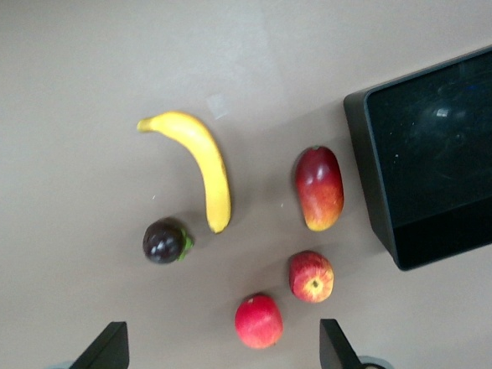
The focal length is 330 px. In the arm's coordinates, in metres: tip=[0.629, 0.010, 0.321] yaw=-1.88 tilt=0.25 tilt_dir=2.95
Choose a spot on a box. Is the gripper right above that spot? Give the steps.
Box: at (431, 130)
Going straight down, the gripper lands at: (232, 173)
Offset right in the picture ≈ 0.290 m
Offset up in the picture ≈ 0.054 m
Picture right, in the arm's axes = (cos(yaw), sin(yaw)) = (cos(-1.88), sin(-1.88)) = (-0.304, -0.953)
Picture up, in the arm's axes = (-sin(yaw), cos(yaw)) = (0.953, -0.304)
Move = offset right * picture right + offset up * picture up = 0.290 * (-0.304, -0.953) + 0.054 * (0.953, -0.304) = (-0.037, -0.293) m
Goal = tip + move = (0.629, 0.010) + (-0.037, -0.293) = (0.592, -0.283) m
Length of the move = sqrt((-0.037)^2 + (-0.293)^2) = 0.295 m
Lined up (within 0.02 m)? 0.295 >= 0.02, so no
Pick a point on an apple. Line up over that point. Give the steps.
Apple: at (257, 316)
Going straight down, the gripper lands at: (232, 173)
Offset right in the picture ≈ 0.032 m
Offset up in the picture ≈ -0.209 m
Picture right, in the arm's axes = (cos(yaw), sin(yaw)) = (cos(-1.88), sin(-1.88)) = (-0.304, -0.953)
Picture up, in the arm's axes = (-sin(yaw), cos(yaw)) = (0.953, -0.304)
Move = offset right * picture right + offset up * picture up = 0.032 * (-0.304, -0.953) + (-0.209) * (0.953, -0.304) = (-0.209, 0.033) m
Goal = tip + move = (0.629, 0.010) + (-0.209, 0.033) = (0.420, 0.043) m
Length of the move = sqrt((-0.209)^2 + 0.033^2) = 0.212 m
Lined up to begin with (within 0.02 m)? 0.212 >= 0.02, so no
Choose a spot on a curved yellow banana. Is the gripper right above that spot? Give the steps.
Curved yellow banana: at (179, 126)
Going straight down, the gripper lands at: (232, 173)
Offset right in the picture ≈ -0.065 m
Offset up in the picture ≈ 0.072 m
Picture right, in the arm's axes = (cos(yaw), sin(yaw)) = (cos(-1.88), sin(-1.88)) = (-0.304, -0.953)
Picture up, in the arm's axes = (-sin(yaw), cos(yaw)) = (0.953, -0.304)
Move = offset right * picture right + offset up * picture up = -0.065 * (-0.304, -0.953) + 0.072 * (0.953, -0.304) = (0.088, 0.040) m
Goal = tip + move = (0.629, 0.010) + (0.088, 0.040) = (0.717, 0.050) m
Length of the move = sqrt(0.088^2 + 0.040^2) = 0.097 m
Lined up (within 0.02 m)? 0.097 >= 0.02, so no
